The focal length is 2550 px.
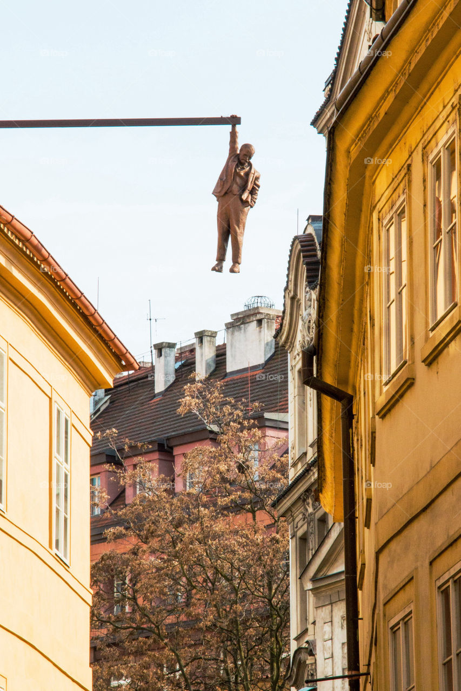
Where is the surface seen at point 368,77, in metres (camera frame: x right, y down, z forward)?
(1.04, -2.03, 19.24)

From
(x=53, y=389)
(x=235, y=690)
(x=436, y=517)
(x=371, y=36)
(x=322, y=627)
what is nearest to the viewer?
(x=436, y=517)

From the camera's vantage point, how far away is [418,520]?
17728 millimetres

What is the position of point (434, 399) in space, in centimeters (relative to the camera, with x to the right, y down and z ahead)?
(136, 36, 1700)

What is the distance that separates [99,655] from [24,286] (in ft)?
162

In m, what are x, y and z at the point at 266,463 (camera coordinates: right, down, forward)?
(1.03, 3.35, 72.19)

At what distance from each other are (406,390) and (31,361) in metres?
11.0

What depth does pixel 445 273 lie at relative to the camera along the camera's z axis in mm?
16799

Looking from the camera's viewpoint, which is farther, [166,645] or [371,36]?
[166,645]

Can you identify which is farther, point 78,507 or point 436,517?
point 78,507

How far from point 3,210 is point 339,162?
586 cm

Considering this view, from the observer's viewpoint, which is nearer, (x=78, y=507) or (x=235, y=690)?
(x=78, y=507)

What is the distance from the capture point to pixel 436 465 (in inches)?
653

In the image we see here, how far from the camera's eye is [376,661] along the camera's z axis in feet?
73.0

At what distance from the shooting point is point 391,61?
18.6 metres

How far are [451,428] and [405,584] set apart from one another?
2.84 m

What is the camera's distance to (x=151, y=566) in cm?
6780

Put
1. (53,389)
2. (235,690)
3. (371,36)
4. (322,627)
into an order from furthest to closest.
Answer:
(235,690), (322,627), (371,36), (53,389)

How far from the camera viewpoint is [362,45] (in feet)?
141

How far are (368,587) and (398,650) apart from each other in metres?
5.01

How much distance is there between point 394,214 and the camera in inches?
802

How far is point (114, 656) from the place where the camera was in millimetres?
67012

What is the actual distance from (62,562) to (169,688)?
114 feet
